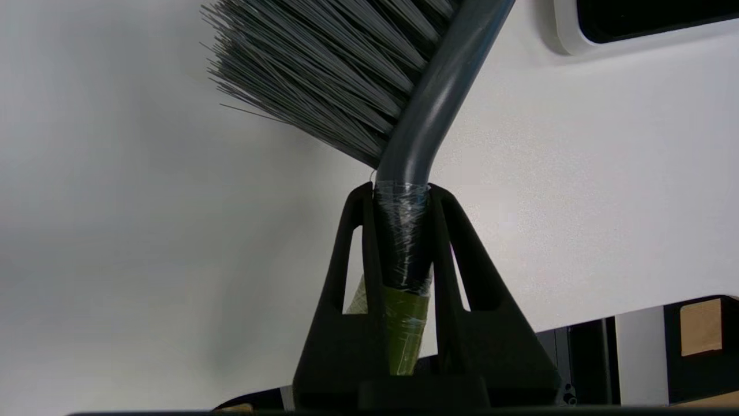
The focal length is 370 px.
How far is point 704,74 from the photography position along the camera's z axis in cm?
21.1

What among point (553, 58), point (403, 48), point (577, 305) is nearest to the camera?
point (403, 48)

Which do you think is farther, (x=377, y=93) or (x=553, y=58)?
(x=553, y=58)

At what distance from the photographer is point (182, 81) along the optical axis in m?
0.177

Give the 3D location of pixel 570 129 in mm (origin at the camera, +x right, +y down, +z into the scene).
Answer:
(108, -46, 205)

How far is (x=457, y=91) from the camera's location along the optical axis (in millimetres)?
105

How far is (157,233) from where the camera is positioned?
186 millimetres

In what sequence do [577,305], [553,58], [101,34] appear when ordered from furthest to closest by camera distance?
[577,305] > [553,58] > [101,34]

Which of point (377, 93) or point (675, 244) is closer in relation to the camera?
point (377, 93)

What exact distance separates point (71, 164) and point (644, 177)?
0.304 m

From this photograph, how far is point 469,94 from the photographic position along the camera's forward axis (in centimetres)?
19.5

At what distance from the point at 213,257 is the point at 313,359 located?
0.464 ft

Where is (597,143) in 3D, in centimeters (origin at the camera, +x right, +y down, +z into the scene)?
(12.5, -3.9, 20.8)

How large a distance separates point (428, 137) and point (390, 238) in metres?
0.031

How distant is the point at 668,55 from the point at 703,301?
0.152 metres

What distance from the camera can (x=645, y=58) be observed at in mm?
205

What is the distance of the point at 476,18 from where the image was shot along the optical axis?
10.0 centimetres

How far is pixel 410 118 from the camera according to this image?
0.106 meters

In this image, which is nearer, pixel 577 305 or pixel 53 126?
pixel 53 126

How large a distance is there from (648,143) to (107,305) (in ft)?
1.008

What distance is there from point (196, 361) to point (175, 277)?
0.048 m

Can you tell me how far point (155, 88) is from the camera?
176mm

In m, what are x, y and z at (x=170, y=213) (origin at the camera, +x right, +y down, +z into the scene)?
(-0.102, 0.000, 0.185)
